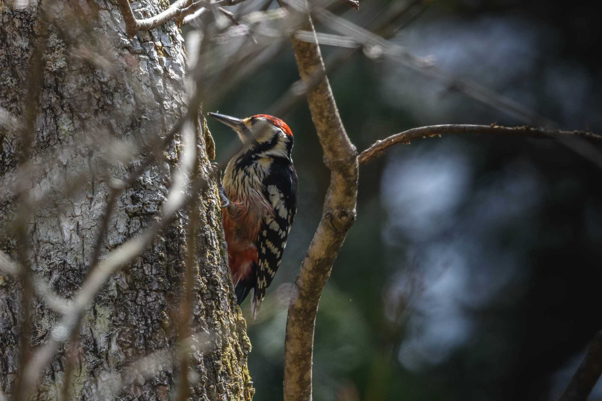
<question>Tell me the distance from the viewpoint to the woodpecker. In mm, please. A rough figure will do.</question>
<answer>898</answer>
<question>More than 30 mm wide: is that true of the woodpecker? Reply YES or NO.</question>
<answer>YES</answer>
